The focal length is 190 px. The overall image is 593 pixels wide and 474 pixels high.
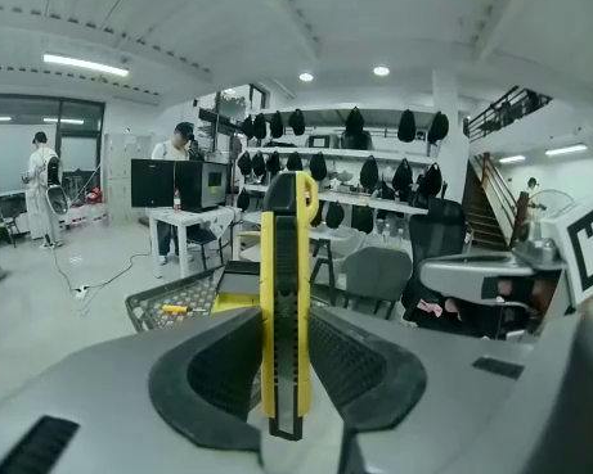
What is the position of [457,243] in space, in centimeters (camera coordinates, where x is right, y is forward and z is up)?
(118.3, 123.2, -7.5)

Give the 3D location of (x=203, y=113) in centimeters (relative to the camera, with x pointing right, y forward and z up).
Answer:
(-270.8, 464.3, 362.2)

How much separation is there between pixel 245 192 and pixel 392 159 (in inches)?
59.84

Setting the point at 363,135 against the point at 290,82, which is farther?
the point at 290,82

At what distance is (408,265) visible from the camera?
114.4 centimetres

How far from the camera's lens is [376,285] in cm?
126.8

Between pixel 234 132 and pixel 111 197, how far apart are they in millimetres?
4649

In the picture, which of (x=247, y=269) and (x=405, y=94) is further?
(x=405, y=94)

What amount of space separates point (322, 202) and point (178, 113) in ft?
15.477

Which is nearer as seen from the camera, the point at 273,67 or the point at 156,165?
the point at 156,165

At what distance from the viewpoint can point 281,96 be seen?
6.781 metres

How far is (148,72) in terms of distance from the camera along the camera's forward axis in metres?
2.033

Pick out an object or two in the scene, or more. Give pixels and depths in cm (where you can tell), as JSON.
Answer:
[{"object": "table", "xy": [149, 311], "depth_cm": 61.0}, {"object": "box", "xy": [234, 303]}]

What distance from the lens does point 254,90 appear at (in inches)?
244.87

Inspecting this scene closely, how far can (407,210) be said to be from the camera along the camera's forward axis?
148.9 cm

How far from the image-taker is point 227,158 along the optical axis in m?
5.747

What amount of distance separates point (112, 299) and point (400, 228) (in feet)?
8.960

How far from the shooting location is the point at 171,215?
4.989 feet
